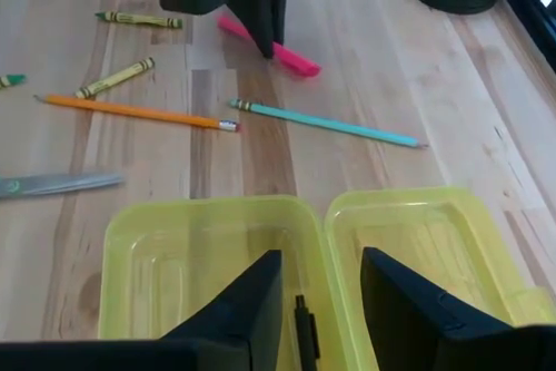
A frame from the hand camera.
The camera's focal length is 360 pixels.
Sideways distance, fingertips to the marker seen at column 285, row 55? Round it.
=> 1 centimeter to the left
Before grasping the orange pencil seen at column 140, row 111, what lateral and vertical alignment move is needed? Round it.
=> 14 centimeters to the left, then 2 centimeters up
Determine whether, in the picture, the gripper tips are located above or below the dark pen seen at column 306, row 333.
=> Above
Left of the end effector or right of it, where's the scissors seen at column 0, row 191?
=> Left
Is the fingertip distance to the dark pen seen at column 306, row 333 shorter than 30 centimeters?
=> Yes
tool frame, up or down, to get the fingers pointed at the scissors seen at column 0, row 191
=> Down
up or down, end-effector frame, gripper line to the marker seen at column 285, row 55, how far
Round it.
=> 7 centimeters up
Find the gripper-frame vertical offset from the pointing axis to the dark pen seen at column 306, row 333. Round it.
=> 11 centimeters down
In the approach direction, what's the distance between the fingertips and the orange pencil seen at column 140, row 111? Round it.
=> ~24 centimeters
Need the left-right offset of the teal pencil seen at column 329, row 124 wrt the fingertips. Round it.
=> 3 centimeters to the right
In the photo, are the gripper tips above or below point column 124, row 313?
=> Above
